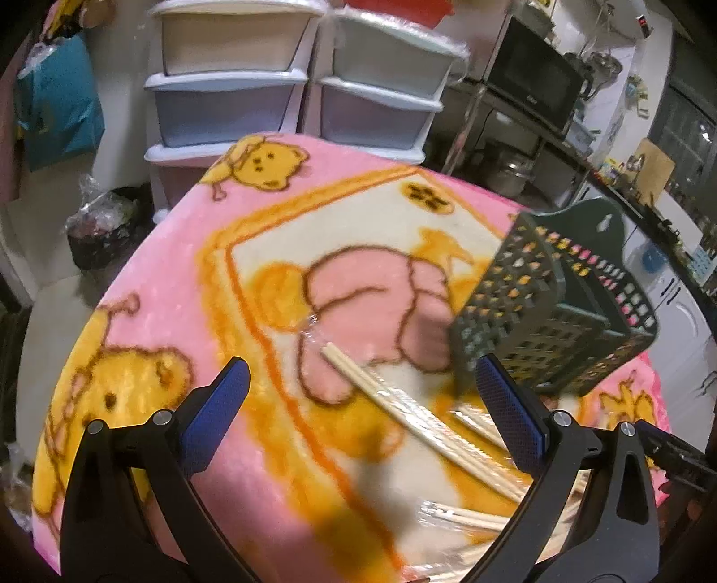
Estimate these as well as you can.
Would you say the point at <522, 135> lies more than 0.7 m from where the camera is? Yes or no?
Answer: yes
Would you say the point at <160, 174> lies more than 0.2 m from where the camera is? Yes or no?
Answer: yes
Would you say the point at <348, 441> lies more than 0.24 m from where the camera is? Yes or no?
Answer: no
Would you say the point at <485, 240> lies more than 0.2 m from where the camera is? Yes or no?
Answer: yes
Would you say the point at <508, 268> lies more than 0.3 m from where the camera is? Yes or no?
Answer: no
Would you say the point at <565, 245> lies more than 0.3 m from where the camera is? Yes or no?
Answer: no
